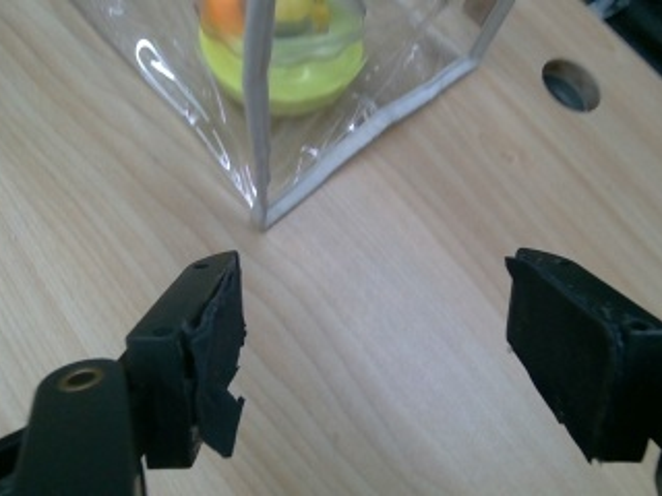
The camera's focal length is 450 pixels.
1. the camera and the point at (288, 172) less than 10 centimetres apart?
No
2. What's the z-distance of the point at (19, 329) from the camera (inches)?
7.8 inches
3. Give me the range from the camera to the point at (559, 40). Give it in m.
0.343 metres
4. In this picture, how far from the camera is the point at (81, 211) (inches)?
8.7 inches
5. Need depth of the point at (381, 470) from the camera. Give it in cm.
20.8 centimetres
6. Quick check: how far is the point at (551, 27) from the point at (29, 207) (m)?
0.374 metres
